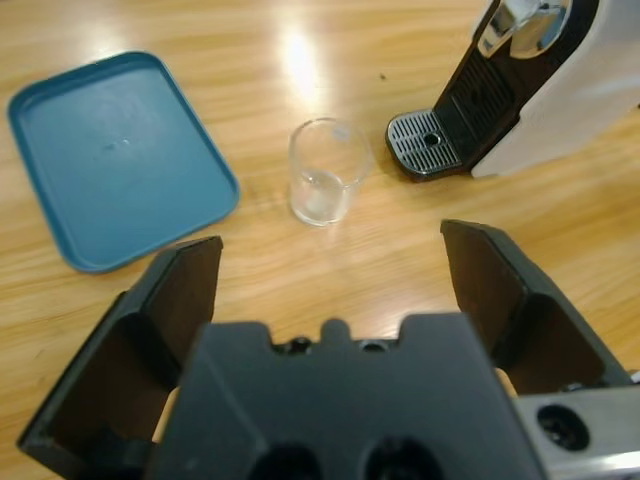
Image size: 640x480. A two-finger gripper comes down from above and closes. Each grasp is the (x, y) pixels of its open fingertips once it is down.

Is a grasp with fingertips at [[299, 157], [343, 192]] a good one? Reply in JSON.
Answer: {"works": false, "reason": "too_narrow"}

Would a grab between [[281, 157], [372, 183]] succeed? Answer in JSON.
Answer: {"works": true}

